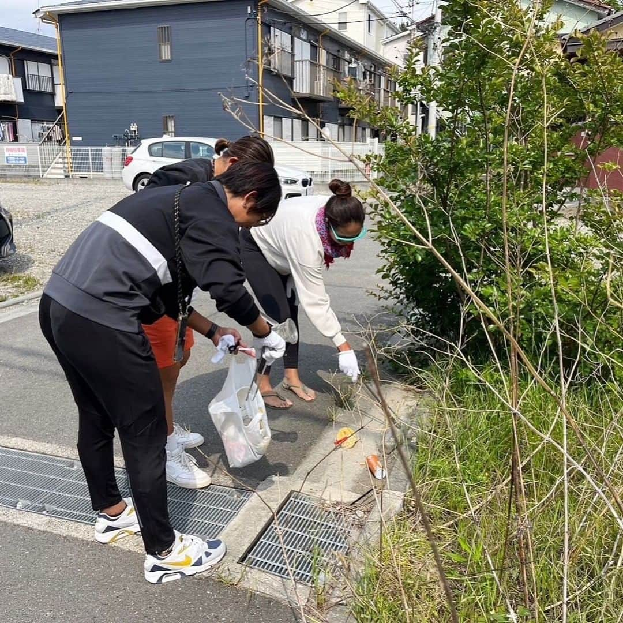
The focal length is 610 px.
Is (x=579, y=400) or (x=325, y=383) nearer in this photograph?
(x=579, y=400)

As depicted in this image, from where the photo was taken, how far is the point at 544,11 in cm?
340

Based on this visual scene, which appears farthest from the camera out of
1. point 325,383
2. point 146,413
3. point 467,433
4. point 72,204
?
point 72,204

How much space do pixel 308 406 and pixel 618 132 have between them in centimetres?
253

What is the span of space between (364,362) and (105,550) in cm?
256

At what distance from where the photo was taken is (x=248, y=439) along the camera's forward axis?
279 cm

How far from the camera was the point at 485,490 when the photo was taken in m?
2.58

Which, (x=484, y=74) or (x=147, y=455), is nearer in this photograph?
(x=147, y=455)

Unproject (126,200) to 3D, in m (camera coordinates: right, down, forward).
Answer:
(-0.71, -0.42, 2.31)

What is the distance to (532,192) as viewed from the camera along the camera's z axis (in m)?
3.62

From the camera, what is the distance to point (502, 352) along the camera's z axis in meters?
3.76

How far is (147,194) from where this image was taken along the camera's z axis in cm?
229

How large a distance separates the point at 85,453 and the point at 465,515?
1550mm

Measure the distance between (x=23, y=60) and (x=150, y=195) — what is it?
110 ft

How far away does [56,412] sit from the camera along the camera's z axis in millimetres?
3939

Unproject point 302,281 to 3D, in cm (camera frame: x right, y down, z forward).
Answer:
(-5, -17, 353)

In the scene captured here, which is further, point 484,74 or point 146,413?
point 484,74

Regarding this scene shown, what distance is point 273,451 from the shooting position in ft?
11.5

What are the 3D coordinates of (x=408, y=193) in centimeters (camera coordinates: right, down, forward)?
(62, -75, 387)

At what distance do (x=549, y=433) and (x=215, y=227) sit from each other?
133 centimetres

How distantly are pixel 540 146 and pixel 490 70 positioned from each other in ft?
2.29

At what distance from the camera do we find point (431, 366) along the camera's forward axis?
3959 millimetres

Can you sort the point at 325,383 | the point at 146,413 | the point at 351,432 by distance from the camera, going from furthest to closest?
the point at 325,383 → the point at 351,432 → the point at 146,413
